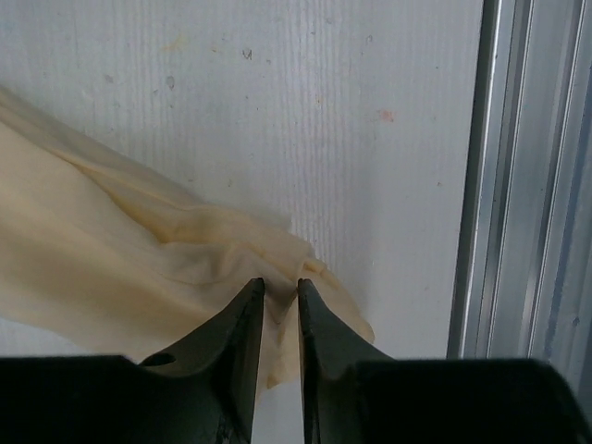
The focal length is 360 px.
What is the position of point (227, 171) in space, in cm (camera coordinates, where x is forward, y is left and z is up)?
(16.8, 3.5, 2.5)

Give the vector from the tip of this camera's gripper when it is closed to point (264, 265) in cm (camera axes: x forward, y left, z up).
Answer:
(2.1, 1.0, 0.6)

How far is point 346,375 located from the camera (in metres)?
0.033

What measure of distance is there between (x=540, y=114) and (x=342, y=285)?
0.139m

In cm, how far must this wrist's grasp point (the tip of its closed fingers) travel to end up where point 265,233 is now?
3.2

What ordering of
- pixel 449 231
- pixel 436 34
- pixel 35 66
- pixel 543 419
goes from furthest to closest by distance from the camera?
1. pixel 449 231
2. pixel 436 34
3. pixel 35 66
4. pixel 543 419

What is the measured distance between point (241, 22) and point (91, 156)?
87 millimetres

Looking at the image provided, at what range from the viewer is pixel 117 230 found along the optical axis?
0.153 m

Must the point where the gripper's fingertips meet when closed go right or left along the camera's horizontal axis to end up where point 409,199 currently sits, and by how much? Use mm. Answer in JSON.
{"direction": "right", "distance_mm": 64}

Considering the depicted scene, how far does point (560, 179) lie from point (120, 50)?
0.755 ft

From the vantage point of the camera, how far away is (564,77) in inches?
7.36

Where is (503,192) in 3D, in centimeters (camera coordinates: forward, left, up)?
(19.5, -11.0, 1.8)

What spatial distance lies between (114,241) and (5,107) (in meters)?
0.067

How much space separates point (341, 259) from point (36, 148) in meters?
0.144

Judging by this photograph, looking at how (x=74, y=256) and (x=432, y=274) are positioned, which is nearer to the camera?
(x=74, y=256)

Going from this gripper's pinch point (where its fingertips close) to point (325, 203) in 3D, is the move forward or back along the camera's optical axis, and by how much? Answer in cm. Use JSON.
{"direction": "forward", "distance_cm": 3.2}

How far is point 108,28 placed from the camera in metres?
0.146

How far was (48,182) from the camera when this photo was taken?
144mm

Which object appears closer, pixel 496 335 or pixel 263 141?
pixel 263 141

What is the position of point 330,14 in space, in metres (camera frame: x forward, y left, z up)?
(0.162, -0.013, 0.095)

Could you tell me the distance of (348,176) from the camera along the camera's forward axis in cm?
18.0

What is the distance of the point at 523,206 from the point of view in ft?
0.652

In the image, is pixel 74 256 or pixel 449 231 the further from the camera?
pixel 449 231

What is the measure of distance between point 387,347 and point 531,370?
0.183 m

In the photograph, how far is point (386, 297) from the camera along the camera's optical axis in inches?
7.83

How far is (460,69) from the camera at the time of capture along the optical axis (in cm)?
17.9

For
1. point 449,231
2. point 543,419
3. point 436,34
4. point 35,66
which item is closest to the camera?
point 543,419
